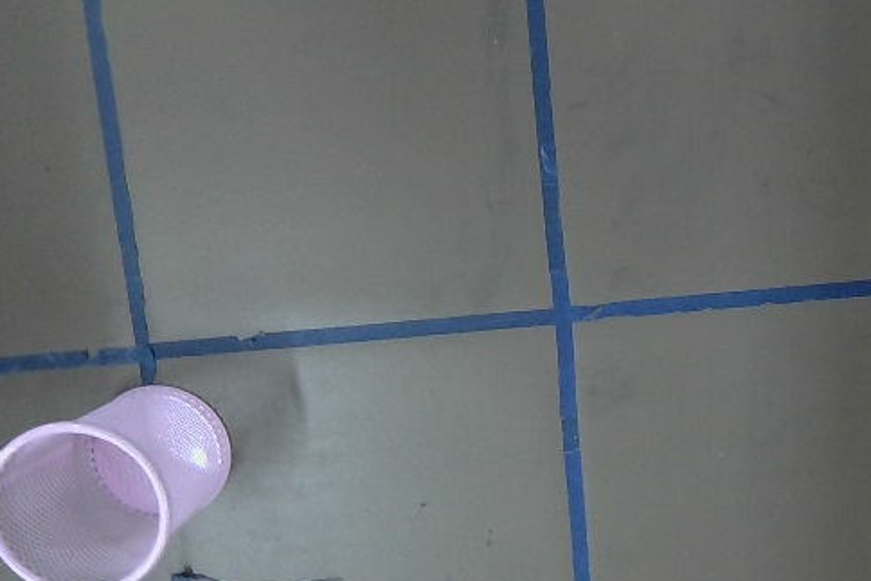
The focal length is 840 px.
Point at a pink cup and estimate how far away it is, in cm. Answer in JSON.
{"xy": [90, 493], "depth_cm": 48.8}
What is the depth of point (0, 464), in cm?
40.2
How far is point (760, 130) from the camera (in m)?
0.483
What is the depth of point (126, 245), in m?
0.482
